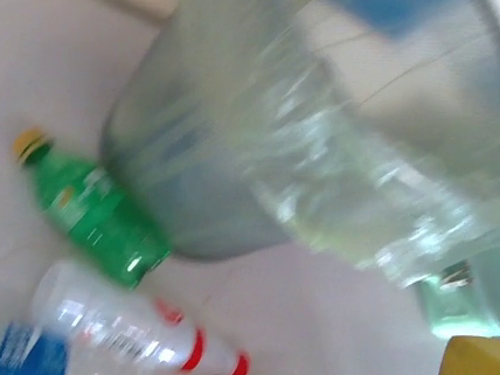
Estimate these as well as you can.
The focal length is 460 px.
- If a marble started at the plastic bottle at (148, 334) and rolled straight toward the left edge of the photo, would it cross the photo's centre line?
= no
- If this image were displayed normally, would the plastic bottle at (148, 334) show up on the right or left half?
= left
